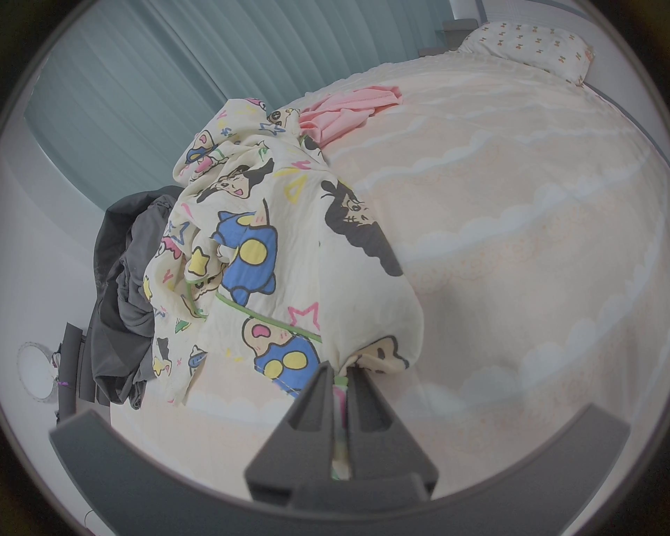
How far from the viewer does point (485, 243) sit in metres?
0.079

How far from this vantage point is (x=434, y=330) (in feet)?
0.241

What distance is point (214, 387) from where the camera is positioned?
0.342 ft

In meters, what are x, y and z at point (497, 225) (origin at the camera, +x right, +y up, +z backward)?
(0.092, 0.024, -0.079)

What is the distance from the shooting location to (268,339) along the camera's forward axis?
88 mm

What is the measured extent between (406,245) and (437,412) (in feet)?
0.277

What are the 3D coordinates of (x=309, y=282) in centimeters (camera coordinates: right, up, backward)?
(-1.2, -0.7, -8.9)

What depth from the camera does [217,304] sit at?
0.086m

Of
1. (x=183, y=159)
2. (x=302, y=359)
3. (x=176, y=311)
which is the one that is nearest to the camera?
(x=302, y=359)

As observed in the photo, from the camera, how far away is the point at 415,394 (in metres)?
0.064

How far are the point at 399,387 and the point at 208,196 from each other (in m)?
0.162

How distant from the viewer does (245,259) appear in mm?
84

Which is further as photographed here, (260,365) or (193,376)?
(193,376)

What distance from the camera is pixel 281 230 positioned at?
0.089 meters

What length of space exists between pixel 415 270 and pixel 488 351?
0.053 metres

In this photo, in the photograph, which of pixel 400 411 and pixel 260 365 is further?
pixel 260 365

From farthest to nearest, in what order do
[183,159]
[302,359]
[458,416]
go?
[183,159] > [302,359] > [458,416]

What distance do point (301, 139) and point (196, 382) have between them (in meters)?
0.249

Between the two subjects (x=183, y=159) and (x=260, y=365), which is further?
(x=183, y=159)

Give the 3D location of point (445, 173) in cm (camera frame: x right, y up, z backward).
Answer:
(8.1, 6.9, -11.0)

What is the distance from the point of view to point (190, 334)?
137mm

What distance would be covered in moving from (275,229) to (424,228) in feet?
0.277

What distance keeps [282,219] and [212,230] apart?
0.046 meters
